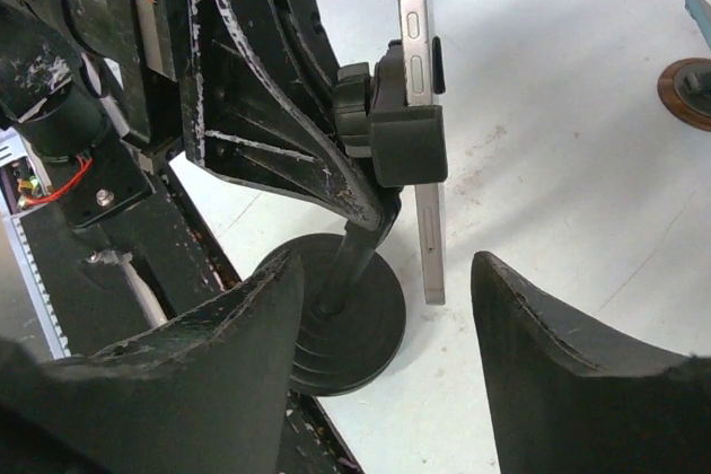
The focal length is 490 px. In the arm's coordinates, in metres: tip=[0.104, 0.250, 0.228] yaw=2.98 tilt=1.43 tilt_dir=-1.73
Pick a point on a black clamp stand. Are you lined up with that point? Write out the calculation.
Black clamp stand: at (388, 132)
Spot straight below the gripper: (403, 395)
Error right in the picture: about 0.002 m
Error up in the picture: about 0.031 m
Picture right, in the arm's axes = (cos(yaw), sin(yaw)) = (cos(2.98), sin(2.98)) = (-0.987, 0.161)
Picture up, in the arm's axes = (-sin(yaw), cos(yaw)) = (-0.161, -0.987)
Move = error right * picture right + error up * picture up = 0.002 * (-0.987, 0.161) + 0.031 * (-0.161, -0.987) = (-0.007, -0.030) m
Target = tip + move = (0.104, 0.250) + (-0.007, -0.030) = (0.097, 0.220) m
Length of the move = sqrt((-0.007)^2 + (-0.030)^2) = 0.031 m
Lined up (within 0.02 m)? 0.031 >= 0.02, so no
